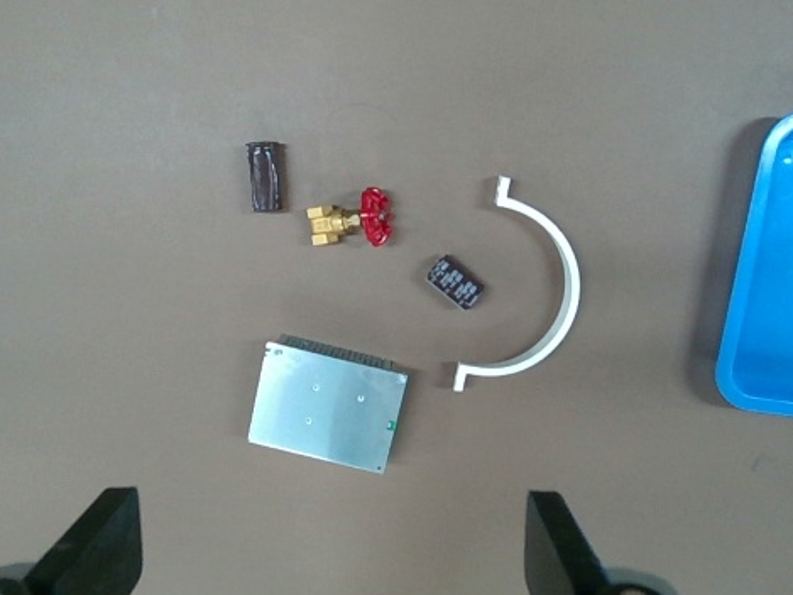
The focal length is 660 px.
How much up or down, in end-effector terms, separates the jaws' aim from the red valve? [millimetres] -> up by 95 mm
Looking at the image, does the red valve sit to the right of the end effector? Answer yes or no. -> yes
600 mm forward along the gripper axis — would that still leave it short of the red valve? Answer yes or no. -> no
